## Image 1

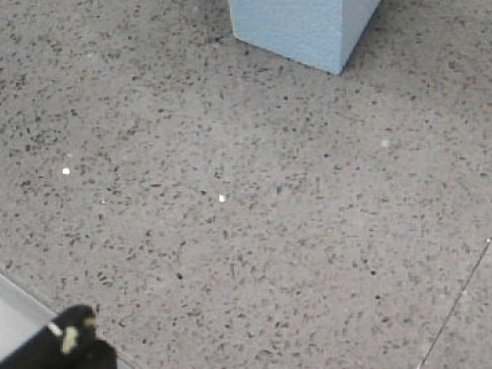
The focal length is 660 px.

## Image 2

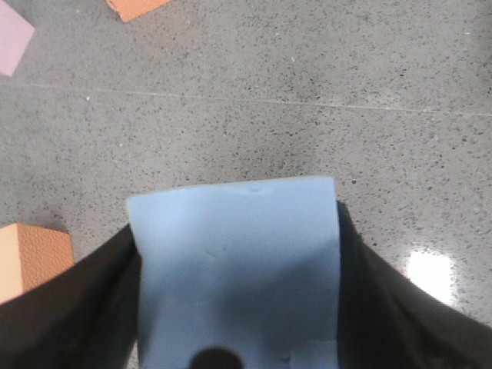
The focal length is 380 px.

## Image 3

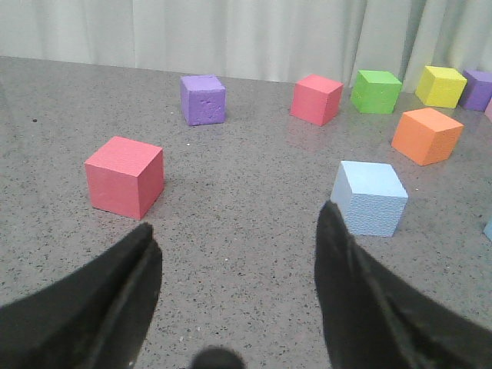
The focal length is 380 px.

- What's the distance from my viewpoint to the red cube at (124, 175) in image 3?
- 384 mm
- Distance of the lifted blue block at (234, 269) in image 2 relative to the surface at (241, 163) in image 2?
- 214 mm
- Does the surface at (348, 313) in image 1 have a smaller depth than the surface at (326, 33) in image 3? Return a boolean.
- True
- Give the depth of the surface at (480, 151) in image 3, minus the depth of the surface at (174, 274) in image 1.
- 323 mm
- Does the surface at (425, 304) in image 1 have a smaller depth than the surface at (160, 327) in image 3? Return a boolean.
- True
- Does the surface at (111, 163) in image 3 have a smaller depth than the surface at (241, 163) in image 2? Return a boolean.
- False
